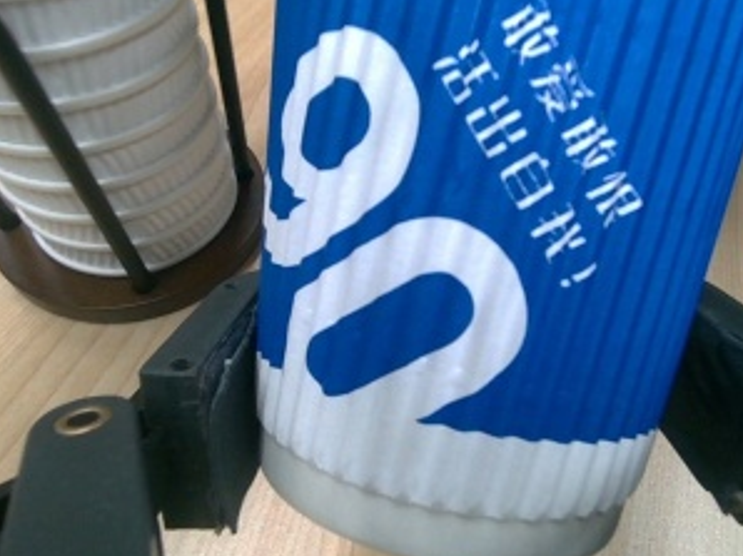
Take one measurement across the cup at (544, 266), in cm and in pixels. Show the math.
Actual size ≈ 5.2 cm
Edge pixels: (265, 250), (701, 275)
Size in the image = √((701 - 265)² + (275 - 250)²) = 437 px
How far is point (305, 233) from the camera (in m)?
0.06
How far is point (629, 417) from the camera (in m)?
0.06
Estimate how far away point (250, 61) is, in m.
0.30
